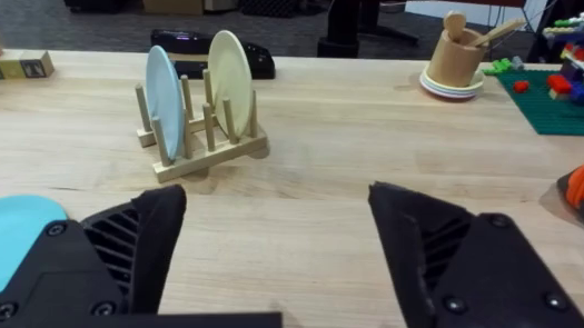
Give the depth of the point at <550, 52> relative to the camera. Use mm.

2361 millimeters

I need to know if the point at <398, 5> is closer than 5000 millimeters to the camera.

Yes

How far from the camera would you say the point at <213, 61> is in mm?

461 millimeters

How far from the camera would you say the point at <399, 179> is in mm?

429 millimeters

Give me the range from the camera to the point at <479, 52>. Use mm.

516 millimeters

farther from camera: the point at <537, 0> or the point at <72, 86>?

The point at <537, 0>

